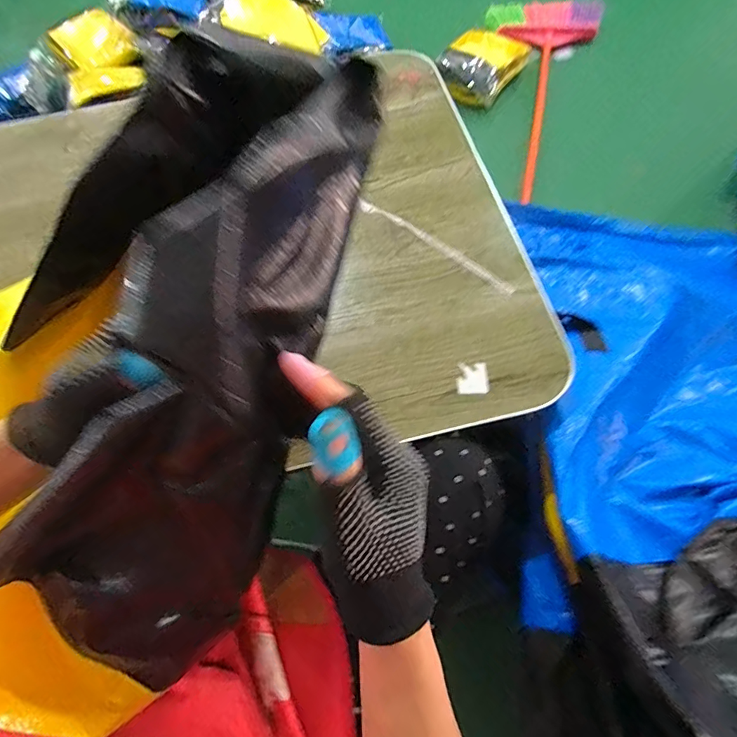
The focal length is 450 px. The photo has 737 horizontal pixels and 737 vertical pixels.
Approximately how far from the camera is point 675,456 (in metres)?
0.563

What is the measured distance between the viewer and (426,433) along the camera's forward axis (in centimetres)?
44.5

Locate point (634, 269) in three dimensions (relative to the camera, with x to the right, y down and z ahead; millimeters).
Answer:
(401, -149, 675)

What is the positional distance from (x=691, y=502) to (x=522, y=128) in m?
1.093

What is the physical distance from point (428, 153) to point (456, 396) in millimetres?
348

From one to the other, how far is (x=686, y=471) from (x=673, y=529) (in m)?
0.083

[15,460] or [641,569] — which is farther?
[641,569]

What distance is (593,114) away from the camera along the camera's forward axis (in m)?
1.345

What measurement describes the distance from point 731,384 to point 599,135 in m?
0.939

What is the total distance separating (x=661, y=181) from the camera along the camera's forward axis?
1.151 metres

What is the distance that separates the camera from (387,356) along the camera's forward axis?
1.573 ft

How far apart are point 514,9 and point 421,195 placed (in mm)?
1324

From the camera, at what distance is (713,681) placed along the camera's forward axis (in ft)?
1.329

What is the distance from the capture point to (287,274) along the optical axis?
0.251 metres

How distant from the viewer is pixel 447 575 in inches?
16.29

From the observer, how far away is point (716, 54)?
154.4cm

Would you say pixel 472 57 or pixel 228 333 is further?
pixel 472 57

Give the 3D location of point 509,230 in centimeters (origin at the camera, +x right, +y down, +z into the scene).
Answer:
(16.7, -16.4, 53.3)

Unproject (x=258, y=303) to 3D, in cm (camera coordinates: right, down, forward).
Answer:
(-6.0, -3.5, 24.4)

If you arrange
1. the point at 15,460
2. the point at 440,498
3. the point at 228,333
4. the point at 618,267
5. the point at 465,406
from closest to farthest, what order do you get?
1. the point at 228,333
2. the point at 15,460
3. the point at 440,498
4. the point at 465,406
5. the point at 618,267

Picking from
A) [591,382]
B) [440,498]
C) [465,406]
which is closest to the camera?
[440,498]

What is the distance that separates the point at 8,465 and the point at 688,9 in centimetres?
242.3

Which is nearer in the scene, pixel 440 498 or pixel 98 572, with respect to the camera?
pixel 98 572
